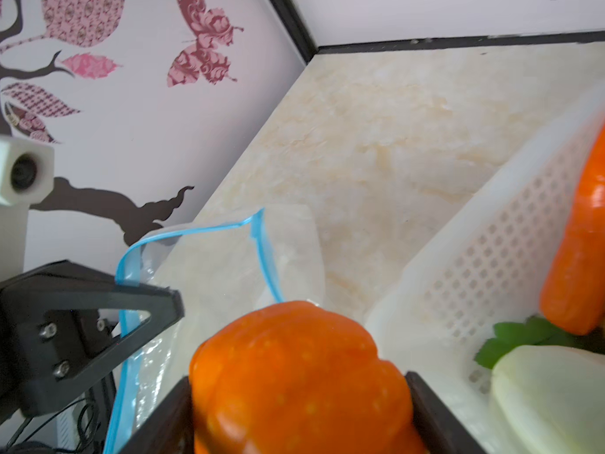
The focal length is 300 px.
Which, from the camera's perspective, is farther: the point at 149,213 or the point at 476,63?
the point at 149,213

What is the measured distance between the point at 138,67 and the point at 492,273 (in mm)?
603

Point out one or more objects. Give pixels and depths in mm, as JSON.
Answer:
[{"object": "carrot", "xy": [593, 226], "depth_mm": 192}, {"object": "orange pumpkin", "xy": [301, 382], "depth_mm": 69}]

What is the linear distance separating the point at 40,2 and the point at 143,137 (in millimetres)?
216

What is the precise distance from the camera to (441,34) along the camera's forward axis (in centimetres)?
47.1

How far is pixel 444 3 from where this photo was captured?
0.434 m

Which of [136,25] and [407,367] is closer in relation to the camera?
[407,367]

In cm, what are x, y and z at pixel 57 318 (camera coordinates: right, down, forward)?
(-13.1, 4.6, 15.8)

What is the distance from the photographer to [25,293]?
0.146 meters

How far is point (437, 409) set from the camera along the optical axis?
76mm

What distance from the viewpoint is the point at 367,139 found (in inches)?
17.32

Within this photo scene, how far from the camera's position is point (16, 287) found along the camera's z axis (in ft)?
0.480

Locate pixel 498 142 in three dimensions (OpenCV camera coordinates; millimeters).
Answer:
(217, -88, 328)

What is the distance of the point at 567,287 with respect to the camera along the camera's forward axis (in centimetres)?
20.0

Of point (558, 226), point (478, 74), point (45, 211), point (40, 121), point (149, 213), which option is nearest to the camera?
point (558, 226)

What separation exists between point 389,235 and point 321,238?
0.304 ft

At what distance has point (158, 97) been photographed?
1.810ft

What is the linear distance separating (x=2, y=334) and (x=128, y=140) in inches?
18.97
